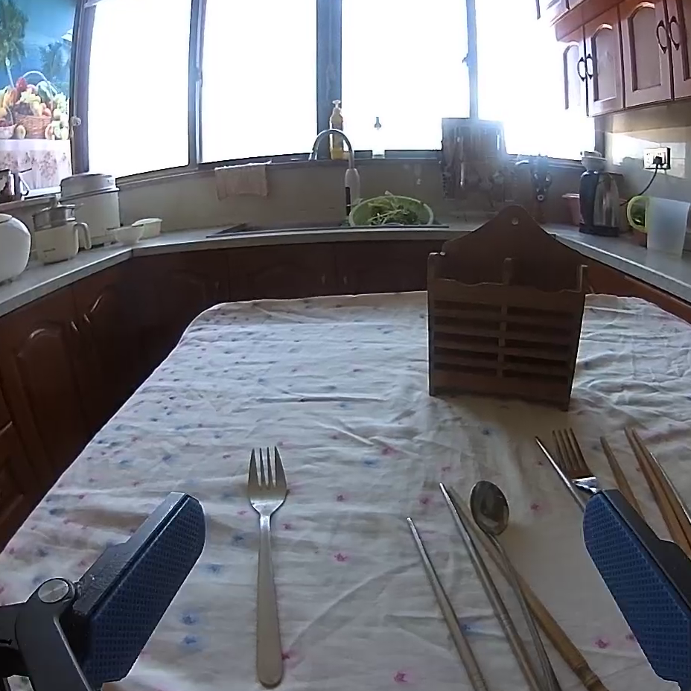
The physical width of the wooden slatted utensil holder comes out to 144 millimeters.
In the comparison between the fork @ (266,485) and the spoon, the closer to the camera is the spoon.
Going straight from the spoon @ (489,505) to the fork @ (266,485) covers 159 millimeters.
